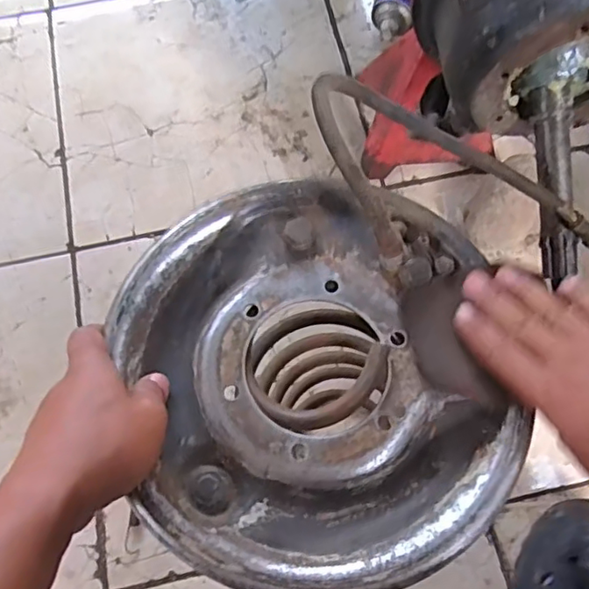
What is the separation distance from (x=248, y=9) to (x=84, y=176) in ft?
1.137

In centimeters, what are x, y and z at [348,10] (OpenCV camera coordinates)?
(7.9, -41.3, 88.3)

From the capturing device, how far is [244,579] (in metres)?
0.320

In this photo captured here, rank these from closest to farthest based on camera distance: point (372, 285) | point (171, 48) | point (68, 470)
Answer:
point (68, 470)
point (372, 285)
point (171, 48)

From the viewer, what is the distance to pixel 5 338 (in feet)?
2.318

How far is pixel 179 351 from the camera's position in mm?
398

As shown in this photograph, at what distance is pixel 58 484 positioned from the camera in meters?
0.264

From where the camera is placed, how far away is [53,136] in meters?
0.811

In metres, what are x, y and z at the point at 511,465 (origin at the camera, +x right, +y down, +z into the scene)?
(0.129, 0.102, 0.347)

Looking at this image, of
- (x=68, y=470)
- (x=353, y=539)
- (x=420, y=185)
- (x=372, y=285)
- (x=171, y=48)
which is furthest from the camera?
(x=171, y=48)

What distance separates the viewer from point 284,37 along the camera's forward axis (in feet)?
2.838

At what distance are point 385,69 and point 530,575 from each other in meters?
0.594

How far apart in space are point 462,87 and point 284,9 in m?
0.514

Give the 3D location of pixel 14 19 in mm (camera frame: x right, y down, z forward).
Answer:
(-405, -396, 882)

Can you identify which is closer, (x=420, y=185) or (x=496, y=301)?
(x=496, y=301)

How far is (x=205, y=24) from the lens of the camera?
0.870 m

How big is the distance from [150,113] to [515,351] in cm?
63.9

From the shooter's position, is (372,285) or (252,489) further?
(372,285)

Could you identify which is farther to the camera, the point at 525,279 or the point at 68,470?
the point at 525,279

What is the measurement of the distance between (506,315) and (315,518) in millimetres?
172

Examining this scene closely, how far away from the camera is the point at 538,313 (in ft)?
1.188

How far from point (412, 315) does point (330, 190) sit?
0.106m

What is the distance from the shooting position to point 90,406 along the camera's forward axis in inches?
12.18
